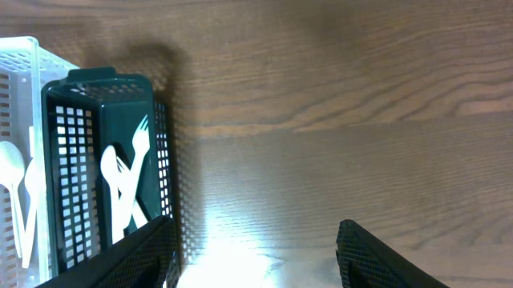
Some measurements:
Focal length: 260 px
Using the camera on my hand, how far up or down is the white basket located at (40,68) from where I point?

up by 27 mm

whats the distance gripper tips -> the black container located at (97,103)

351 mm

How far ahead of the fingertips is the white basket, measured along the gripper's pointing direction?

226 mm

